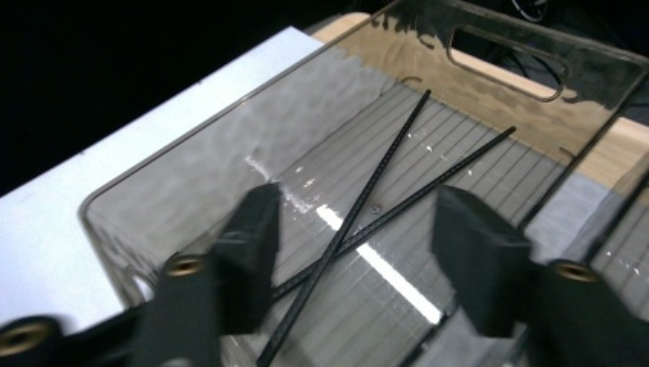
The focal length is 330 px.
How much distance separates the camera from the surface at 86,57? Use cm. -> 35.7 centimeters
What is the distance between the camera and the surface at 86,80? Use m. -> 0.365 meters
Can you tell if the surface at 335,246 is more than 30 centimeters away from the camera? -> no
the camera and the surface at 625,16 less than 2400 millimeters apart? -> yes
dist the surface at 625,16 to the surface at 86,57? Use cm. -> 164.7 centimeters
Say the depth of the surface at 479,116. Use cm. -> 26.0 centimeters
